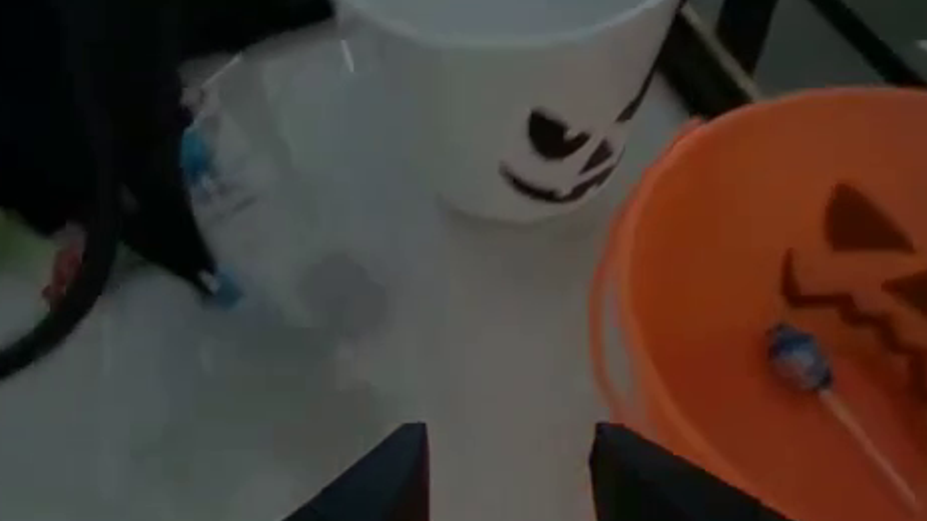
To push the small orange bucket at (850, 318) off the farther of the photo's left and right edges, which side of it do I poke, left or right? right
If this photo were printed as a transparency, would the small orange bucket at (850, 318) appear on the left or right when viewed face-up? right
